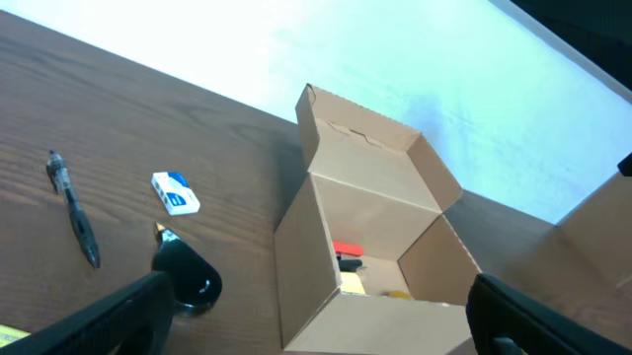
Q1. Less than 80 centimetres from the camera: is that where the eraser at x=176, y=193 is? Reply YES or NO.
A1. YES

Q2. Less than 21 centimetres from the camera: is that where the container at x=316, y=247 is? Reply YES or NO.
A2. NO

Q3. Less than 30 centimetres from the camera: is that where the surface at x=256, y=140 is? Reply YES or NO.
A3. NO

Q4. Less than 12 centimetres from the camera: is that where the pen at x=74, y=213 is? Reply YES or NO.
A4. NO

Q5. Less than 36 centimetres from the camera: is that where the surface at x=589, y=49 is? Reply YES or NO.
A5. NO

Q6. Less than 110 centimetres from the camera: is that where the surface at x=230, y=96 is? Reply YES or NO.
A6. YES

